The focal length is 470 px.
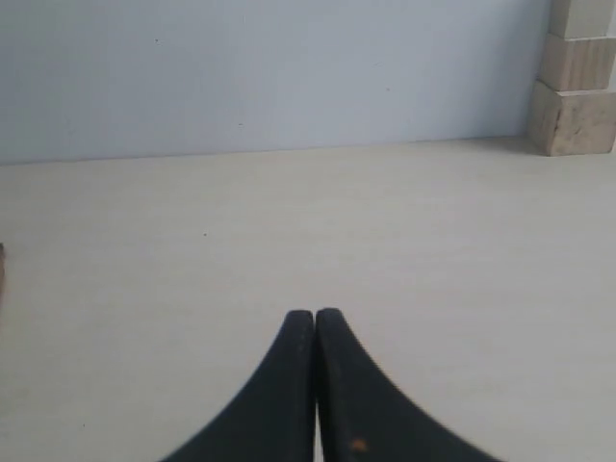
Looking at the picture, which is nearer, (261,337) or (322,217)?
(261,337)

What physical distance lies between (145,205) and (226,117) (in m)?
0.17

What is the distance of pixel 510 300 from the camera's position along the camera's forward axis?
39.0cm

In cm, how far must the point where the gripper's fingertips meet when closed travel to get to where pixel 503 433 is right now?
23.2

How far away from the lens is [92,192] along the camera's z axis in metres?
0.60

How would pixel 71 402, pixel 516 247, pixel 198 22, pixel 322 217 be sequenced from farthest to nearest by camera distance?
pixel 198 22
pixel 322 217
pixel 516 247
pixel 71 402

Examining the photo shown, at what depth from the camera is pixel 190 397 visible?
328 millimetres

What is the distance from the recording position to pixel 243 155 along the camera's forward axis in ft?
2.20

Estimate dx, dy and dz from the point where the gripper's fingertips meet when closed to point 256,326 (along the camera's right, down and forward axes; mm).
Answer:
(-42, 58, 261)

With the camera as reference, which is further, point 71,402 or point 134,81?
point 134,81

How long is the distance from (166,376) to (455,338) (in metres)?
0.21

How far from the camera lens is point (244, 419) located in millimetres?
72

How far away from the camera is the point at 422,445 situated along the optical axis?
0.06 meters

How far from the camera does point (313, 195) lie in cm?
56.1

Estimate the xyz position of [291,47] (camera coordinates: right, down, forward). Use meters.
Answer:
(-0.019, -0.209, 0.605)

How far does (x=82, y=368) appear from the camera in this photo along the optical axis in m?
0.36

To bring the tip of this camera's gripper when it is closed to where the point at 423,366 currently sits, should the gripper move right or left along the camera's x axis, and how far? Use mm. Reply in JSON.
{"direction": "right", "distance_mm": 81}

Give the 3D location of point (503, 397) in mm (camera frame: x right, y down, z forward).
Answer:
(129, 121, 312)

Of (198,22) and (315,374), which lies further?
(198,22)

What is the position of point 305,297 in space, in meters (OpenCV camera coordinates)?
(-0.001, 0.074, 0.407)

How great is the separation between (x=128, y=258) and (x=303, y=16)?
35.3 cm

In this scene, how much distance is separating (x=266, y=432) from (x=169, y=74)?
2.024ft

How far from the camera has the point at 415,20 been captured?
23.25 inches

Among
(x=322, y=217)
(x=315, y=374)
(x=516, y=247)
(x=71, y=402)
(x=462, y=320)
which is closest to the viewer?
(x=315, y=374)

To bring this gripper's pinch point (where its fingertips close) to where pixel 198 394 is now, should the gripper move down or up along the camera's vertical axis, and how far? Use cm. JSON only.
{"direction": "down", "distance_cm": 9.2}

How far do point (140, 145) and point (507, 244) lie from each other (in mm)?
496

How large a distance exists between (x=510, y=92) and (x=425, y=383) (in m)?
0.46
